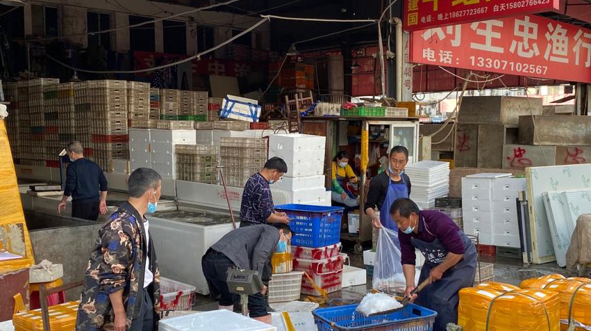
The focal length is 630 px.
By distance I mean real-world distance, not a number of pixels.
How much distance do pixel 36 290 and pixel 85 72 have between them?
40.3ft

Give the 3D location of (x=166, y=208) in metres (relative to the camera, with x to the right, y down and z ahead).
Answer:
(-1.95, 0.64, 9.42)

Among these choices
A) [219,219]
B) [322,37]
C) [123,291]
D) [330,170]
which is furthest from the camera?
[322,37]

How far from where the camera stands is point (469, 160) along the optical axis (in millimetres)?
15875

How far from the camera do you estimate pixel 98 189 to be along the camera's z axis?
354 inches

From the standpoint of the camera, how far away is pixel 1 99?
8594mm

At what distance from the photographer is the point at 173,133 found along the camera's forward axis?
975 cm

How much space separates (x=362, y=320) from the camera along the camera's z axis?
548cm

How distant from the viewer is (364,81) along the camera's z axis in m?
20.7

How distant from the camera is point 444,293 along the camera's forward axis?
19.7 feet

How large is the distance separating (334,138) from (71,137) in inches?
203

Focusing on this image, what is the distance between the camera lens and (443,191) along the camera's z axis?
11055mm

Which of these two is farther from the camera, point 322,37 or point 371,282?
point 322,37

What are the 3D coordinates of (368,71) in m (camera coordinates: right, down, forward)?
(2.34, -3.00, 20.33)

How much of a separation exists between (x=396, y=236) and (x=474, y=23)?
7.02 m

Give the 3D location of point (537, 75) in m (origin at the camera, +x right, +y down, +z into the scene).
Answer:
(5.77, -2.14, 15.15)

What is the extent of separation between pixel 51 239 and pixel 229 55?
1529 centimetres

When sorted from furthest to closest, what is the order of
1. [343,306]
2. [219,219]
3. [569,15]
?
1. [569,15]
2. [219,219]
3. [343,306]

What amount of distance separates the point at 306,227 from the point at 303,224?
0.06 m

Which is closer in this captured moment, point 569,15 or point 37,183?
point 37,183

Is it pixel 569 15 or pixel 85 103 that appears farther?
pixel 569 15

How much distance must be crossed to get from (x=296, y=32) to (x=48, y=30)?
8099 mm

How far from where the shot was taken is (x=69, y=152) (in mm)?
8811
